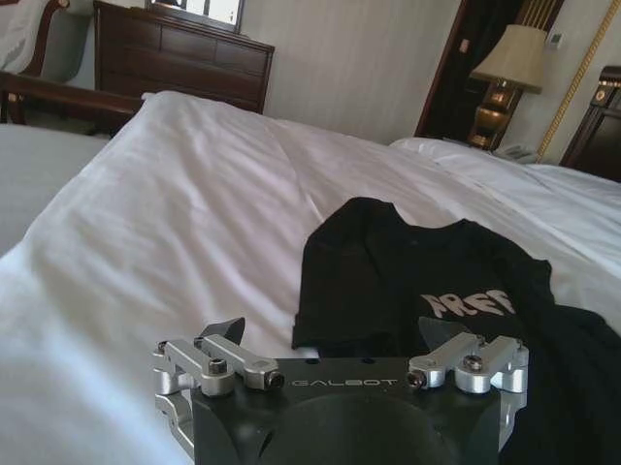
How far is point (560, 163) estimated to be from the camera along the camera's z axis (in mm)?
2136

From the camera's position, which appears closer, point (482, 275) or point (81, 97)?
point (482, 275)

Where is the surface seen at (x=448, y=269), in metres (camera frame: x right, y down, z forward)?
(0.210, 0.049, 0.588)

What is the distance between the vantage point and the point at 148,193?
574 millimetres

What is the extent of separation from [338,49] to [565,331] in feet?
10.75

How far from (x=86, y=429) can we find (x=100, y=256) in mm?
214

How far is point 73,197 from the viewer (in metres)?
0.56

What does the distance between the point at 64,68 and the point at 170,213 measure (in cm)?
269.8

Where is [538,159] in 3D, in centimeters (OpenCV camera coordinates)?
(136.8, -47.8, 230.6)

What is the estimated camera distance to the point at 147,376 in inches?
10.95

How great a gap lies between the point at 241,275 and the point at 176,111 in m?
0.89

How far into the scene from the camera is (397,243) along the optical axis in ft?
1.98

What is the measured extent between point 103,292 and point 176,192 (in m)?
0.28

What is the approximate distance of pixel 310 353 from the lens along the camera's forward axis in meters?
0.35

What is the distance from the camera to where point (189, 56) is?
8.582 feet

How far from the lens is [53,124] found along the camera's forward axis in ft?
8.71

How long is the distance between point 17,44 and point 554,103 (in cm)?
320.8

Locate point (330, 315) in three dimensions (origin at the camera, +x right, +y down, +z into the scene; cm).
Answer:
(1.8, 7.8, 38.3)

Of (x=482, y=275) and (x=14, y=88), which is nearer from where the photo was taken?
(x=482, y=275)

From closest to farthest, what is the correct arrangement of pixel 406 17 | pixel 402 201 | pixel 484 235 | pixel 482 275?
1. pixel 482 275
2. pixel 484 235
3. pixel 402 201
4. pixel 406 17

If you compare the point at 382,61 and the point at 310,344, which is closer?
the point at 310,344

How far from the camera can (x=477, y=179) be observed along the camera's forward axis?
1277 millimetres

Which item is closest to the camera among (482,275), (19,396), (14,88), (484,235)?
(19,396)
